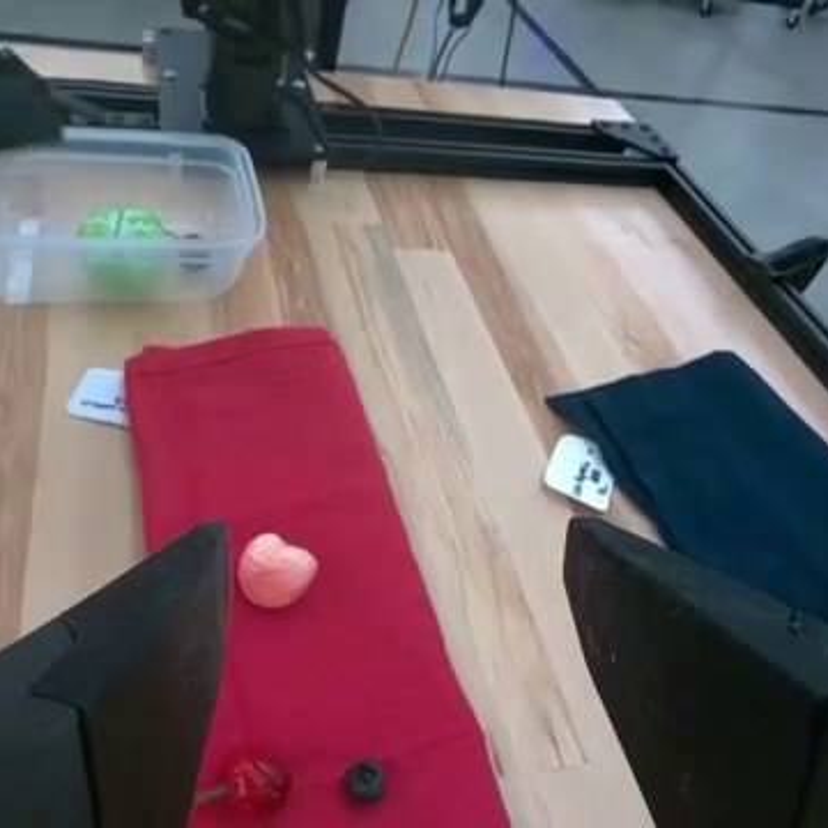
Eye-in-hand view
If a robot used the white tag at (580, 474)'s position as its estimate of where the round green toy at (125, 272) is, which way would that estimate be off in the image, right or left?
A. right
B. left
A
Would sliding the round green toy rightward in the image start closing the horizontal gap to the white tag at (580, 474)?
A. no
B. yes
B
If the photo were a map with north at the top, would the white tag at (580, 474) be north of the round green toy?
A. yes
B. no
B
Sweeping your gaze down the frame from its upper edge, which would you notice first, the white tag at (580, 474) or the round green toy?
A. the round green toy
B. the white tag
A
